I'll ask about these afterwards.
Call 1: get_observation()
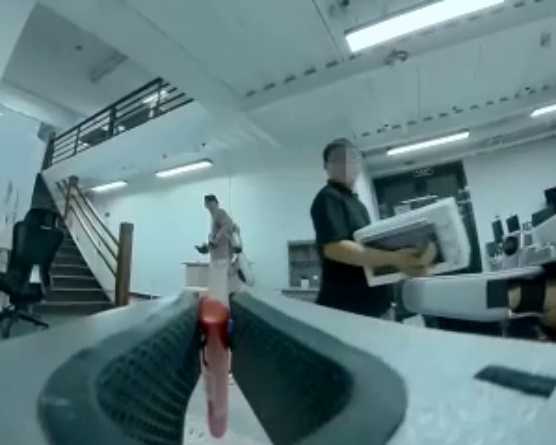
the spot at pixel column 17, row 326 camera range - 1.90 m
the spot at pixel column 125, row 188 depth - 5.19 m
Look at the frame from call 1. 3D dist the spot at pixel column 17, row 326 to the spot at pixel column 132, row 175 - 3.75 m
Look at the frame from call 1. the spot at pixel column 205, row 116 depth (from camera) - 3.18 m
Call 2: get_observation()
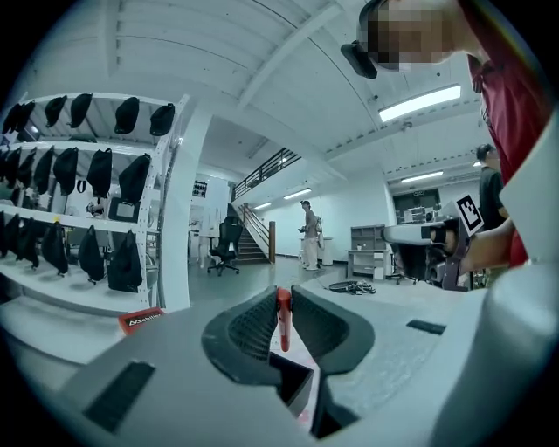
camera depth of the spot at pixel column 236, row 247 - 2.54 m
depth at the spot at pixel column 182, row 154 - 1.00 m
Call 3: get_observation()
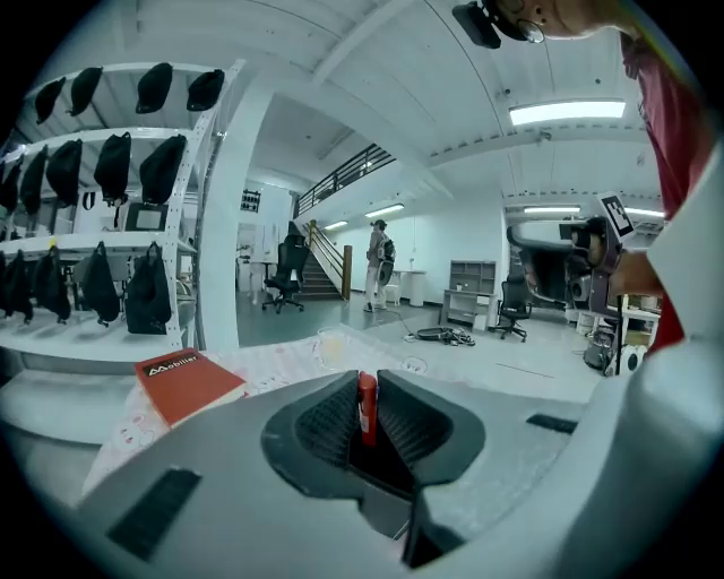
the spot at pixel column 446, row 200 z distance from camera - 3.31 m
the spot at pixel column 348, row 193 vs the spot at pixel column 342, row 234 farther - the spot at pixel column 342, row 234
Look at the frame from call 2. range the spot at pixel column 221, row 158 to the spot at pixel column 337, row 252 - 7.08 m
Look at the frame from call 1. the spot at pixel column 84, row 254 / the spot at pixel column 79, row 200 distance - 1.05 m
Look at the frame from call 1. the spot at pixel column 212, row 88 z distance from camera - 2.54 m
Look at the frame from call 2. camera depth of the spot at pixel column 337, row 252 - 3.53 m
